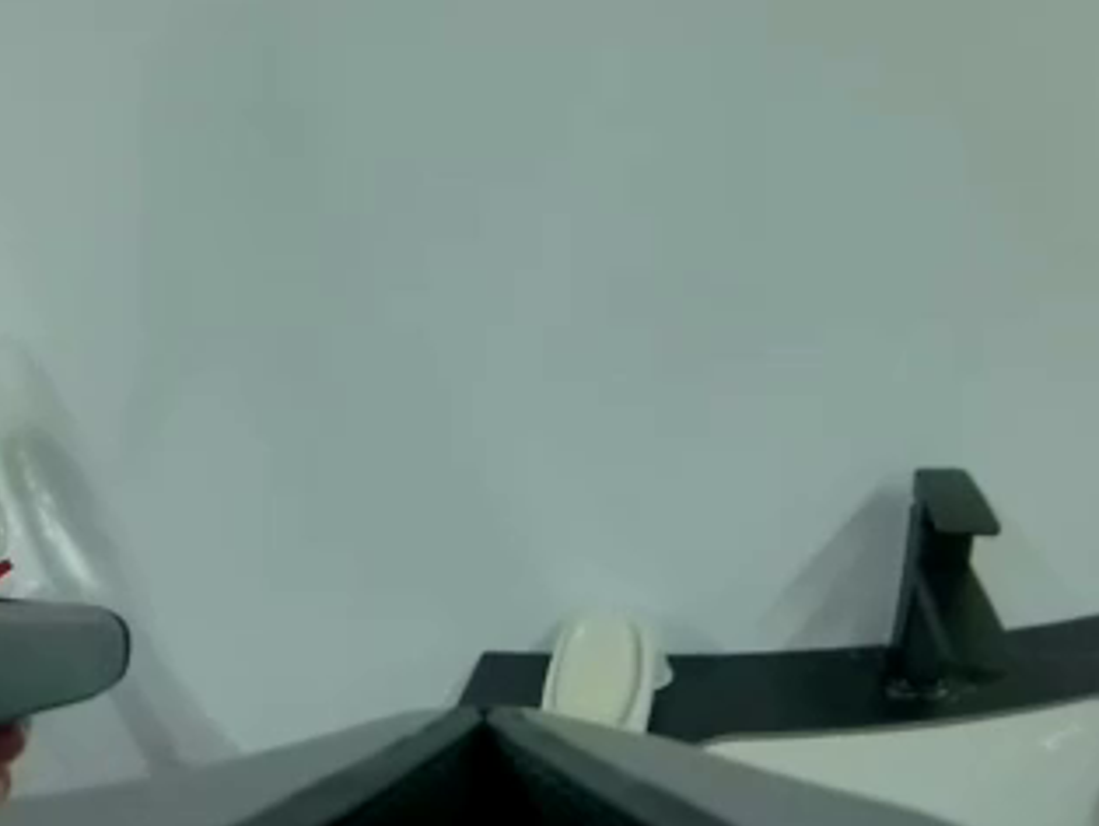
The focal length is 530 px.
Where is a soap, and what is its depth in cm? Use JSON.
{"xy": [593, 666], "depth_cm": 38.6}
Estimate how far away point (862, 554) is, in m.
0.372
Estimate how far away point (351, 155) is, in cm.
40.2
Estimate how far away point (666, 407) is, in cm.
39.0
